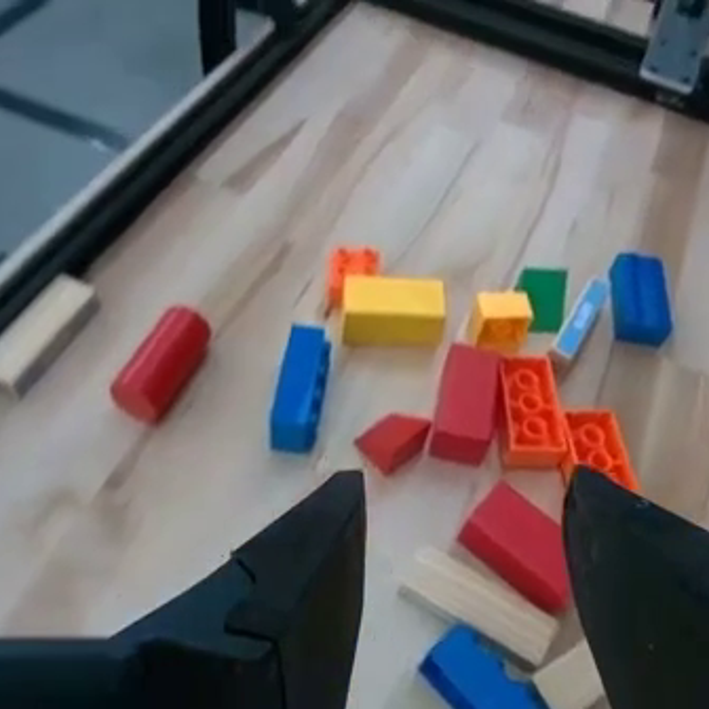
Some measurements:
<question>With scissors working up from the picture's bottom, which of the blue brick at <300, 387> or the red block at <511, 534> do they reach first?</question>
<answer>The red block</answer>
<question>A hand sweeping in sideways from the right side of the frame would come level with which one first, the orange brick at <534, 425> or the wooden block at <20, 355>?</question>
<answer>The orange brick</answer>
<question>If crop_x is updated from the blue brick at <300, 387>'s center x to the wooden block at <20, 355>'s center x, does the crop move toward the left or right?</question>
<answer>Left</answer>
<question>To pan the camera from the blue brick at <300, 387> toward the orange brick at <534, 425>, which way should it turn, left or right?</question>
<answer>Right</answer>
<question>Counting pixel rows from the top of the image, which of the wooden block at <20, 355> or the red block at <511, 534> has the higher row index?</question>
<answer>The red block</answer>
